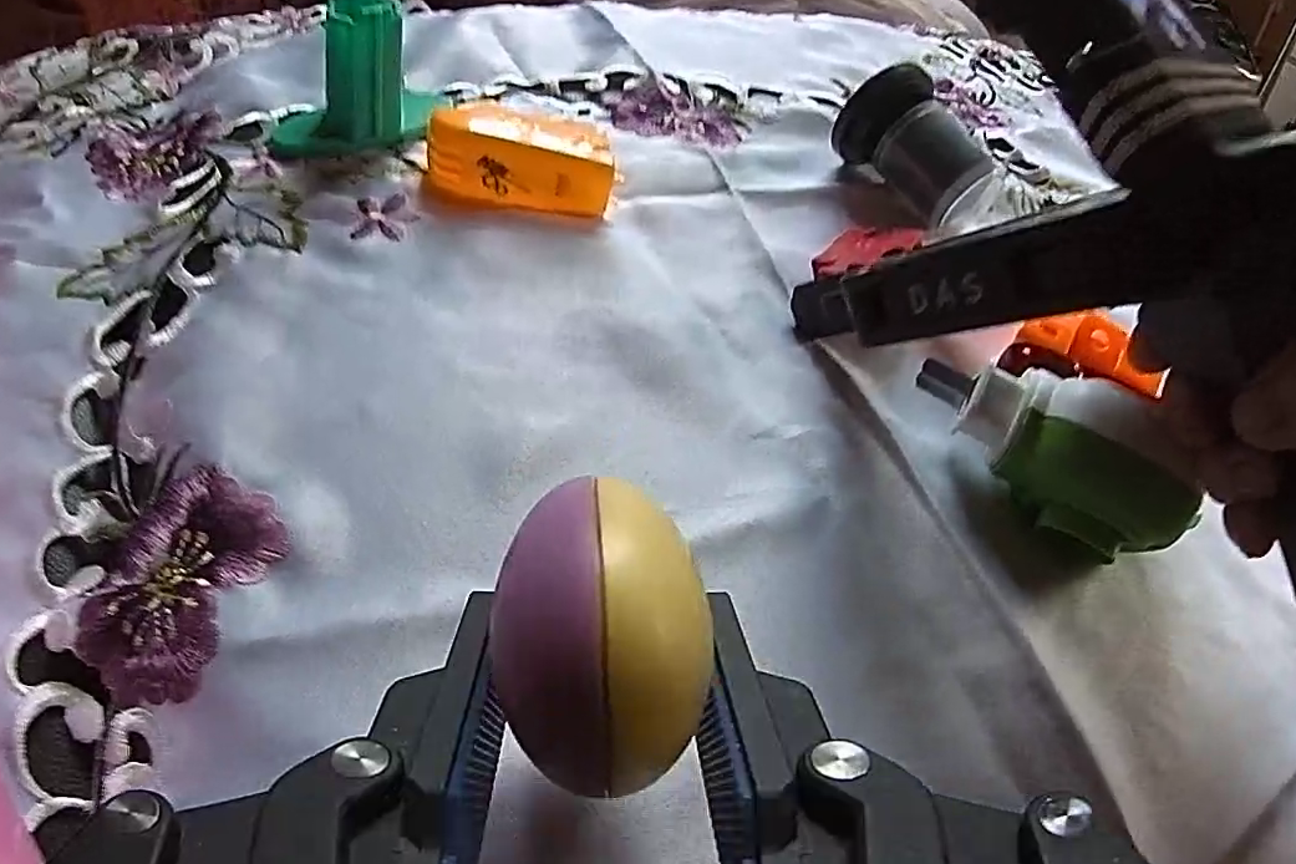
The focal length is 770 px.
- Where is the green stand at (367, 111) relative to the purple-and-yellow egg in the image, left or right?
- Left
- From this view, does the purple-and-yellow egg appear narrower than 1.9 inches? Return a boolean.
- True
- Does the purple-and-yellow egg need to move down or up in the image so that it reaches the green stand at (367, 111)?
- Up
